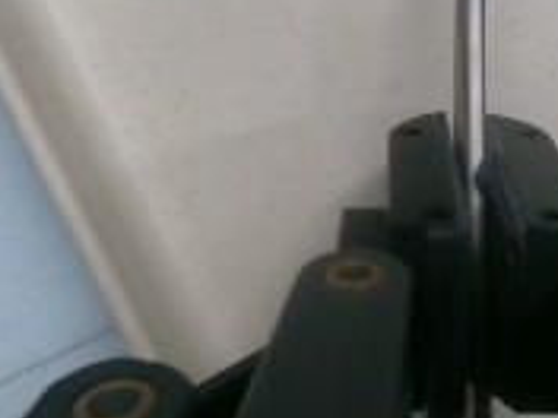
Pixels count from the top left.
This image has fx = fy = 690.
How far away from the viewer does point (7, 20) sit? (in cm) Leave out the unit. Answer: 10.6
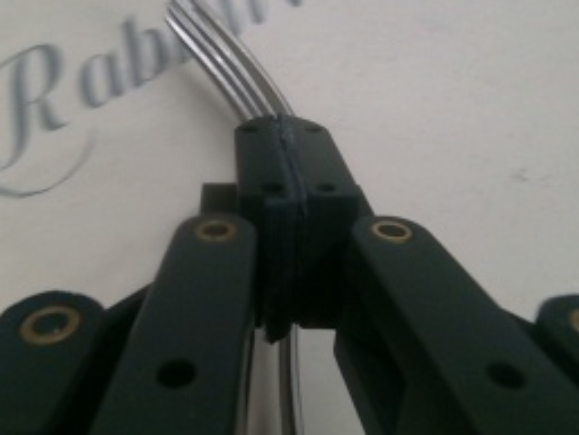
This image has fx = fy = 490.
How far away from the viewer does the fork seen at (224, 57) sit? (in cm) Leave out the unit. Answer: 12.4
